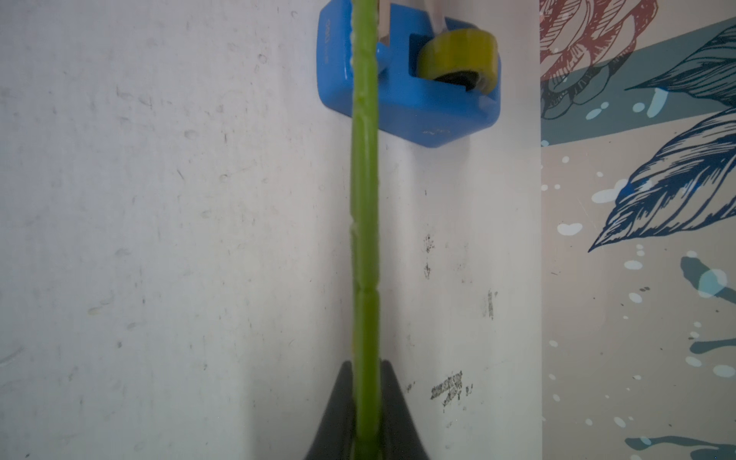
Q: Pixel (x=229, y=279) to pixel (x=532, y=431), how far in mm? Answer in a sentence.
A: Pixel (x=229, y=279) and pixel (x=532, y=431) are 446 millimeters apart.
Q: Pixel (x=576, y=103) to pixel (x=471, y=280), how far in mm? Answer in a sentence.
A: Pixel (x=576, y=103) and pixel (x=471, y=280) are 293 millimeters apart.
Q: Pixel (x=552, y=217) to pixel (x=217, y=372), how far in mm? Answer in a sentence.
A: Pixel (x=552, y=217) and pixel (x=217, y=372) are 439 millimeters apart.
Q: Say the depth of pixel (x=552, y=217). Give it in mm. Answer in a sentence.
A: As far as I can tell, pixel (x=552, y=217) is 380 millimeters from the camera.
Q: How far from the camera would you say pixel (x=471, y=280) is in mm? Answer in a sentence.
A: The estimated depth of pixel (x=471, y=280) from the camera is 251 millimeters.
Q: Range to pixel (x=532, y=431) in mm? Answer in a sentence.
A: Pixel (x=532, y=431) is at a depth of 355 millimeters.
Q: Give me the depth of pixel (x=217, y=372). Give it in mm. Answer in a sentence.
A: The estimated depth of pixel (x=217, y=372) from the camera is 118 millimeters.
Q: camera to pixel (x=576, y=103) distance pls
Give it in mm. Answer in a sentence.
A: Pixel (x=576, y=103) lies at roughly 350 millimeters from the camera.
